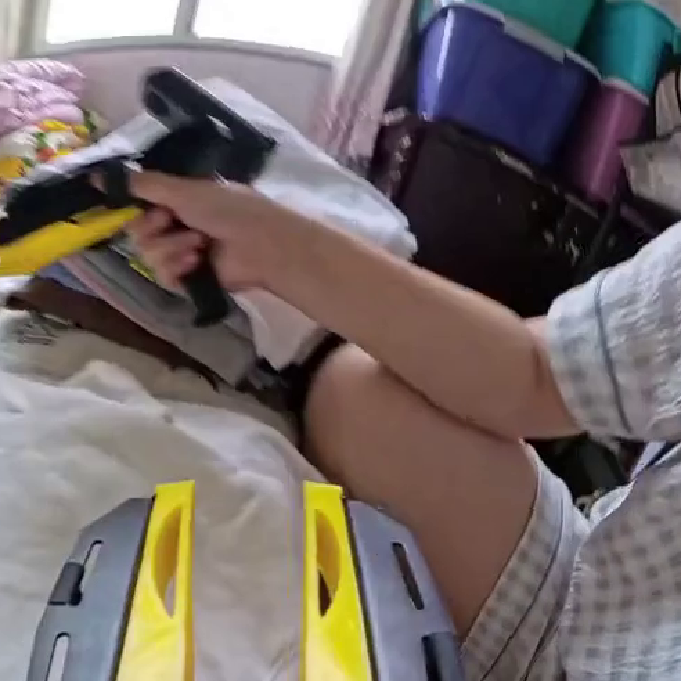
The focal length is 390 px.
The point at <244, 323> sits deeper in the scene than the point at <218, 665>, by 0.23 m.
